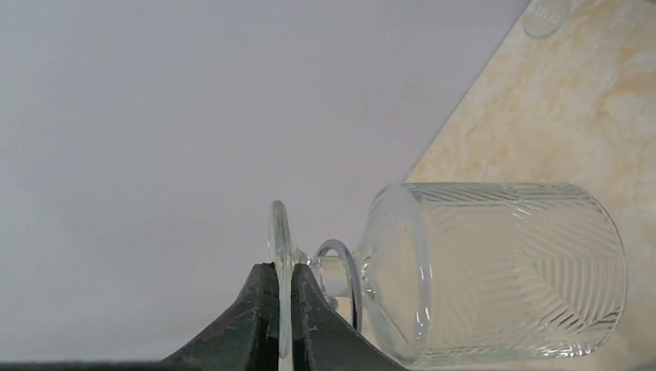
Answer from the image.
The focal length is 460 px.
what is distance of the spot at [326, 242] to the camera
67.9 centimetres

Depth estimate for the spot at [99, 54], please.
41.9 centimetres

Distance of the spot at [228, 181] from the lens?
56.4 centimetres

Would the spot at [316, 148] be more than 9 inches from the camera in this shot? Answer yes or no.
yes

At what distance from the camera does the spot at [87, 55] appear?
41.5 centimetres

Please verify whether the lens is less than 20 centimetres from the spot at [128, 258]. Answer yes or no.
no

